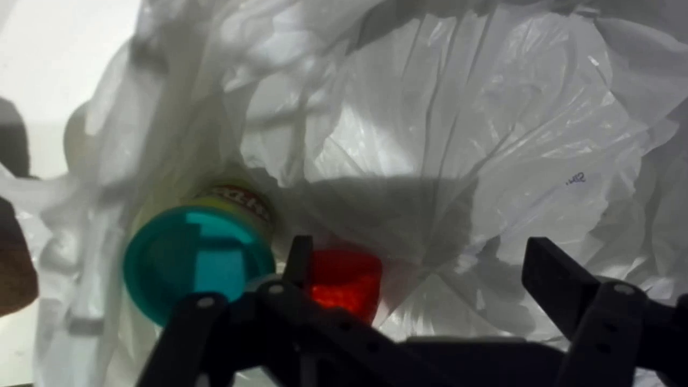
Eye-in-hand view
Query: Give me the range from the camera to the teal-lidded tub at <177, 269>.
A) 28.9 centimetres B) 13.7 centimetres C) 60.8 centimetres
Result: B) 13.7 centimetres
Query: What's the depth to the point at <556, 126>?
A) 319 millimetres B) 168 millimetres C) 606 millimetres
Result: B) 168 millimetres
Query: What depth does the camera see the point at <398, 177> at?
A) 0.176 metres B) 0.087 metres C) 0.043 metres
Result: A) 0.176 metres
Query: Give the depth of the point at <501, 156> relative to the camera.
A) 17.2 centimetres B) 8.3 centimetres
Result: A) 17.2 centimetres
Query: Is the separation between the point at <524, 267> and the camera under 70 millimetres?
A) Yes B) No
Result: B) No
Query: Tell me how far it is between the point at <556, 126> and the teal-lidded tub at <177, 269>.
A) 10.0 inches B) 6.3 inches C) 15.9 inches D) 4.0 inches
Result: B) 6.3 inches
